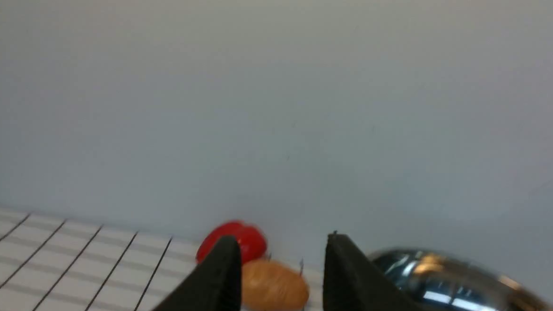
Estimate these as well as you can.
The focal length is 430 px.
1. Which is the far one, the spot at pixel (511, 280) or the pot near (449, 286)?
spot at pixel (511, 280)
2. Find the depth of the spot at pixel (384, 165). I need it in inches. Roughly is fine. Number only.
23
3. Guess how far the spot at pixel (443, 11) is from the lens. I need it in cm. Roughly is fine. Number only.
51
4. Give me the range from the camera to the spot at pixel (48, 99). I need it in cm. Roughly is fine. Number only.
54
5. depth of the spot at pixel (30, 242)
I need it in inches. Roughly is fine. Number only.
21
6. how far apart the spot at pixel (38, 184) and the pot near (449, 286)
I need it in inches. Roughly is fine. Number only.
22
